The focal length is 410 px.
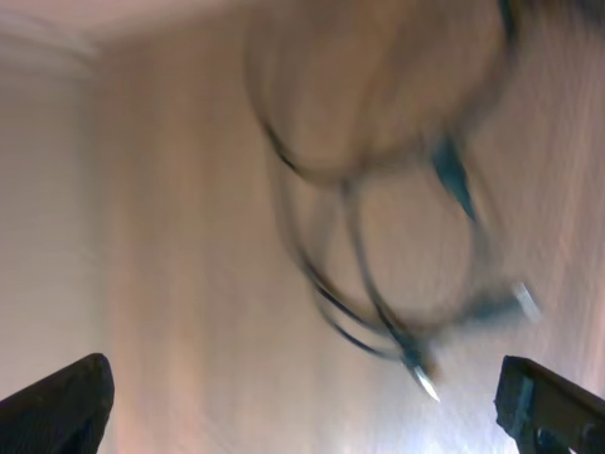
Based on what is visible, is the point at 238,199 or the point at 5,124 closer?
the point at 238,199

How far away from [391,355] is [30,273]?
0.42 m

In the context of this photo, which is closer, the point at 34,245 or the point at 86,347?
the point at 34,245

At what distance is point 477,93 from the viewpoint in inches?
8.43

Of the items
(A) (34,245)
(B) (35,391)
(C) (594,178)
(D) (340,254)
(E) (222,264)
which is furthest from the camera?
(A) (34,245)

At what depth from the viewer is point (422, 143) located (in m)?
0.24

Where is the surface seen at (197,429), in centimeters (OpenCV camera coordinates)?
(-10.9, 21.0, 42.4)

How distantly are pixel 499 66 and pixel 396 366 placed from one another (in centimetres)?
18.9

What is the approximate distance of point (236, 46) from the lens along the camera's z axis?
315 mm

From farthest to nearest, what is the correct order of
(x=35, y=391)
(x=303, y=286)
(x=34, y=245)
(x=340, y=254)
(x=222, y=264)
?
1. (x=34, y=245)
2. (x=222, y=264)
3. (x=303, y=286)
4. (x=340, y=254)
5. (x=35, y=391)

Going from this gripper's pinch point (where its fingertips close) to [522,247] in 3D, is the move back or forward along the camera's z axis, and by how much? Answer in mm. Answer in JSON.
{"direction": "forward", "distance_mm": 116}

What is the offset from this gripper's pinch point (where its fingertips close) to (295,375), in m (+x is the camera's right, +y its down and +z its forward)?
(-0.007, 0.083, 0.230)

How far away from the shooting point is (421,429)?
10.33 inches

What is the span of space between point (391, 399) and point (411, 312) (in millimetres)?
65

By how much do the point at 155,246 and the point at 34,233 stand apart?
0.536ft

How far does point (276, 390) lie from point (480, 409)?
0.17 m

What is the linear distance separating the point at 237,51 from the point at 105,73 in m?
0.20

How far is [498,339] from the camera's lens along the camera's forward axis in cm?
22.6

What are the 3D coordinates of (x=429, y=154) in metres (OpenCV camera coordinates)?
(0.074, -0.042, 0.235)

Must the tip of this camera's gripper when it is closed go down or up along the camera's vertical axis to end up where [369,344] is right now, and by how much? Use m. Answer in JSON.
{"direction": "down", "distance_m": 0.046}

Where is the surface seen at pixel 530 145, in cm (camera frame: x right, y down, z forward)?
(11.5, -4.1, 20.3)

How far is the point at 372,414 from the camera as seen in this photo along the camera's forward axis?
285 millimetres

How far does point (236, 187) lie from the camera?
33.6 centimetres

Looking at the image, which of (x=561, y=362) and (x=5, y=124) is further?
(x=5, y=124)

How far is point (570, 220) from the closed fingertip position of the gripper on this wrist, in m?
0.17

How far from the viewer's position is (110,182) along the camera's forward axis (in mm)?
461

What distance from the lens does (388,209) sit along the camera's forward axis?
0.26 meters
